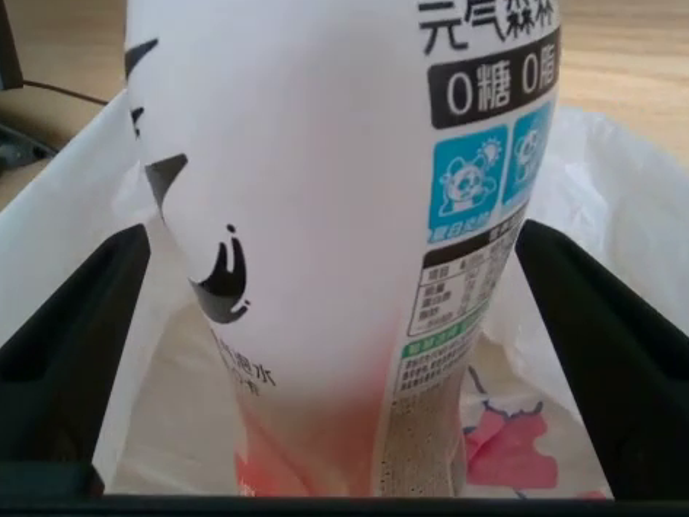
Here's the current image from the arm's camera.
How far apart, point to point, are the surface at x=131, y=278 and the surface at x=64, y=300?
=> 1.8cm.
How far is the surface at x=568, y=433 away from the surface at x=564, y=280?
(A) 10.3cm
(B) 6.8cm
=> (A)
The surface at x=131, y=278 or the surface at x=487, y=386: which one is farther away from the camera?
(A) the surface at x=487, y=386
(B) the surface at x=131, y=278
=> (A)
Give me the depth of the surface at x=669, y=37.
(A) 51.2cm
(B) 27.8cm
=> (B)
